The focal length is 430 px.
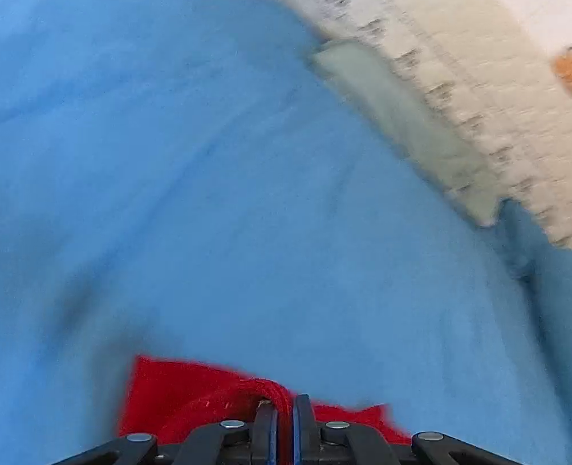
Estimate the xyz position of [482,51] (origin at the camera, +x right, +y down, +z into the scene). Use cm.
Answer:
(65.2, -64.4, 123.8)

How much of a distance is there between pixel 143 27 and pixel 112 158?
278 millimetres

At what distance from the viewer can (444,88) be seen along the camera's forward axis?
1.304m

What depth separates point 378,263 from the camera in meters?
0.519

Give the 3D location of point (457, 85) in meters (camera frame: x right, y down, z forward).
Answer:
(0.570, -0.517, 1.292)

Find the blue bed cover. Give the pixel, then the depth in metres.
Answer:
(121, 188), 0.304 metres

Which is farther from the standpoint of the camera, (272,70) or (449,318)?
(272,70)

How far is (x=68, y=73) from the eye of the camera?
0.334 meters

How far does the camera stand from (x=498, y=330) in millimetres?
704

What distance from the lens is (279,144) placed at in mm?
544

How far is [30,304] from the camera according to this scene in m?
0.199

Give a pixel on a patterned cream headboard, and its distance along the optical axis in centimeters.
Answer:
(481,102), 129.8 centimeters

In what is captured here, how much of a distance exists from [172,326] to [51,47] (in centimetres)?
29.7

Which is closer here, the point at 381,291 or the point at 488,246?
the point at 381,291

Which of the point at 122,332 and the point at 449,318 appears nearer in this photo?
the point at 122,332

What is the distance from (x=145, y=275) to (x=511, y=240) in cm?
122.7

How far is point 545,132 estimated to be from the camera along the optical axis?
1287 mm

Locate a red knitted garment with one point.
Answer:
(184,393)

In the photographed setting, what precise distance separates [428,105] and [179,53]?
83.5cm

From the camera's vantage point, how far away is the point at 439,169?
1038mm
